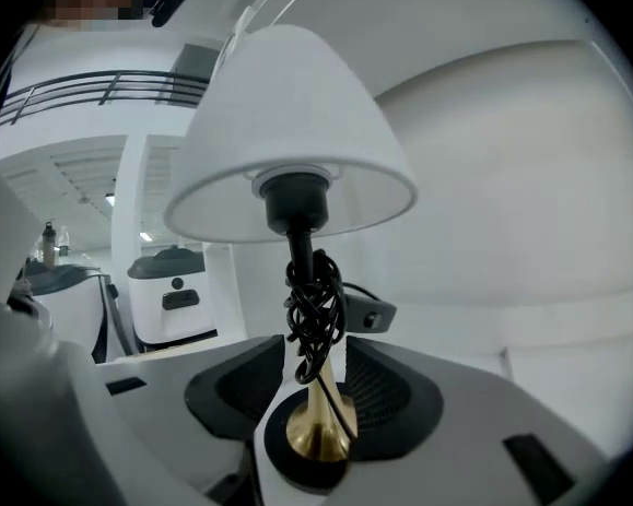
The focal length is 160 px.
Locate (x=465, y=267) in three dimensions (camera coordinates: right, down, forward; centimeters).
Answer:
(22.1, 2.2, 19.8)

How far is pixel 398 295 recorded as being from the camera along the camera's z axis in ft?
0.918

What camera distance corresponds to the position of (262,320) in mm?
221

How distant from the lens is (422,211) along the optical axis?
23.9cm

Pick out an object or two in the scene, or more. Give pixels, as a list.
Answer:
- black cord [314,297]
- wide white shade [290,134]

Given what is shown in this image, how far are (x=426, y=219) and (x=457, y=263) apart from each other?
85mm

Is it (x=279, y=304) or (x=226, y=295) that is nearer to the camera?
(x=279, y=304)

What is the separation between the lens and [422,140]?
0.217 metres

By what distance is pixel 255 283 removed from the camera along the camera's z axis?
0.717 feet

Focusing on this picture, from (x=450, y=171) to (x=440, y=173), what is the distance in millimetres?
18

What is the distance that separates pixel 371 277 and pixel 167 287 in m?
0.831

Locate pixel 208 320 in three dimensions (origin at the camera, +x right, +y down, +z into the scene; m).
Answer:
(-0.533, 0.338, 0.699)

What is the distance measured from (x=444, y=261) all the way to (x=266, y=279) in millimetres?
273

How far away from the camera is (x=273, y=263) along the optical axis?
0.243 metres

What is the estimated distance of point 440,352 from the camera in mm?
216

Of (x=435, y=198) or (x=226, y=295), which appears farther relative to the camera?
(x=226, y=295)

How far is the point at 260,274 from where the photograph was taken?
226mm
